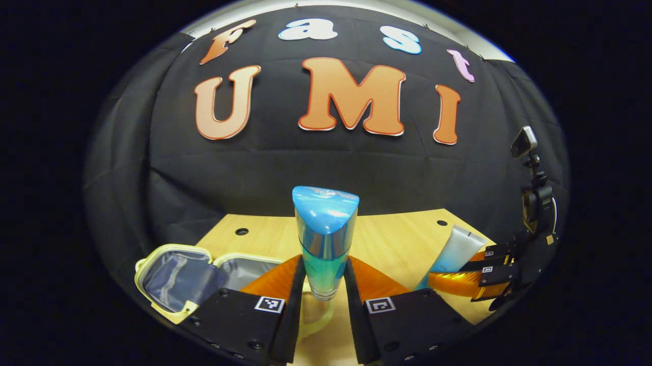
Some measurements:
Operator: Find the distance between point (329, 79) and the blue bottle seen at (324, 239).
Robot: 0.530 meters.
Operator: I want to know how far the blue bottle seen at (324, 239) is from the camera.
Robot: 0.085 meters.
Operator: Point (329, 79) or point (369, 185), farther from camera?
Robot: Point (369, 185).
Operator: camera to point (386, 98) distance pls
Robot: 0.454 meters.
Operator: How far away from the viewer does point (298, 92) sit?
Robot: 0.435 meters.
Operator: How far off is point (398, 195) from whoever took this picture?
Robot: 0.650 meters.
